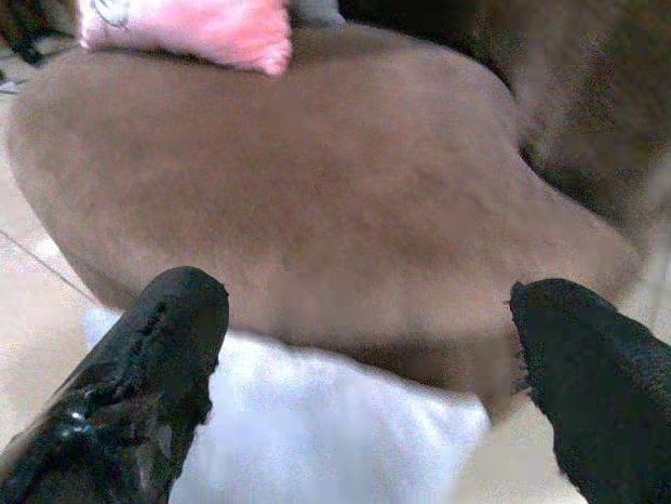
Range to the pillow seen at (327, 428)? 0.244m.
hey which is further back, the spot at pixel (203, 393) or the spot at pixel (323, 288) The spot at pixel (323, 288).
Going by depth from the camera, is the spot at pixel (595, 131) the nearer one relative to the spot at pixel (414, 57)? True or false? True.
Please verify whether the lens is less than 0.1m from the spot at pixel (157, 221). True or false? False.
